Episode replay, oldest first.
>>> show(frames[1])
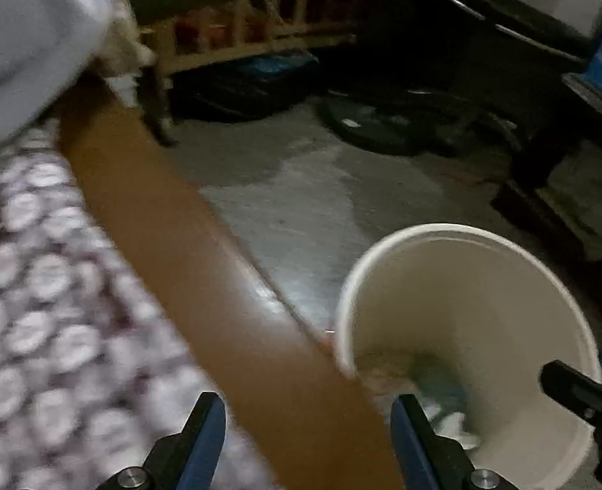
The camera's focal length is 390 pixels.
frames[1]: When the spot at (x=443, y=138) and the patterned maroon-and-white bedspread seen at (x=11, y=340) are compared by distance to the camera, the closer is the patterned maroon-and-white bedspread seen at (x=11, y=340).
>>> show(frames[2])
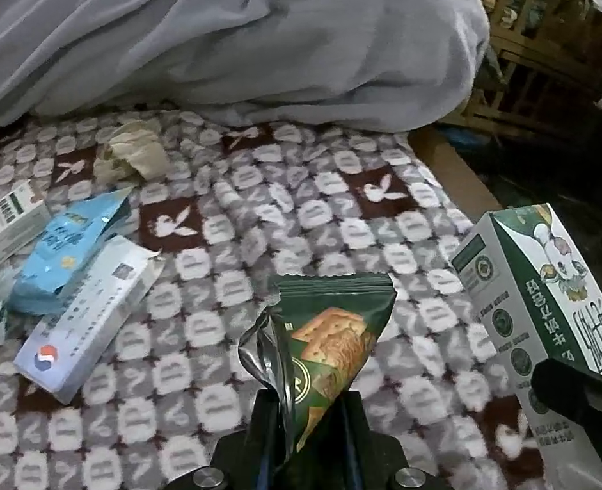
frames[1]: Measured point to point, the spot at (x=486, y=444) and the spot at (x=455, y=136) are 90.9 cm apart.
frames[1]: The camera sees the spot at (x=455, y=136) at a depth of 107.5 cm.
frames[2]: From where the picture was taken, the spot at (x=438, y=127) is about 108.9 cm away.
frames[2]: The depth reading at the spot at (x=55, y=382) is 18.5 cm.
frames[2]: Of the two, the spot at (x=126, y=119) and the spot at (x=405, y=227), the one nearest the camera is the spot at (x=405, y=227).
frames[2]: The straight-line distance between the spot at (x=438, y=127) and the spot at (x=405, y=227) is 91.6 cm.
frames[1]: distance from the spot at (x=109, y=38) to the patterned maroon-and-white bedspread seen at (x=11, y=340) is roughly 25.9 cm
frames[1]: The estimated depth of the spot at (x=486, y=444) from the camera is 40.4 cm.
